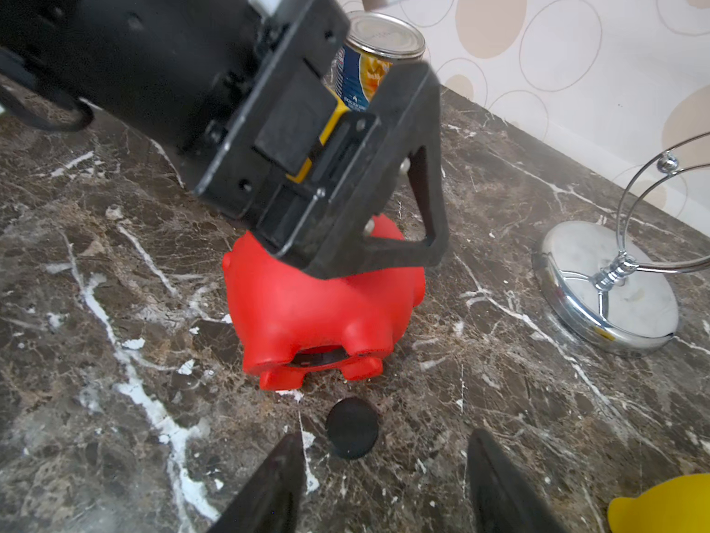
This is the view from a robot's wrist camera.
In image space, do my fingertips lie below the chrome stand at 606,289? yes
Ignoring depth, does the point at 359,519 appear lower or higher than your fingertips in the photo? lower
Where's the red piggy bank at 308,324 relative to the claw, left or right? left
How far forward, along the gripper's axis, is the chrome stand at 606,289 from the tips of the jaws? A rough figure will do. ~20cm
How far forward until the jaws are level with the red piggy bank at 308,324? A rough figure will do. ~7cm
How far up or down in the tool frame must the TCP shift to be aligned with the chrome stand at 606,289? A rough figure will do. 6cm down
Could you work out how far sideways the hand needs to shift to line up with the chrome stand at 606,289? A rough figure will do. 21cm right
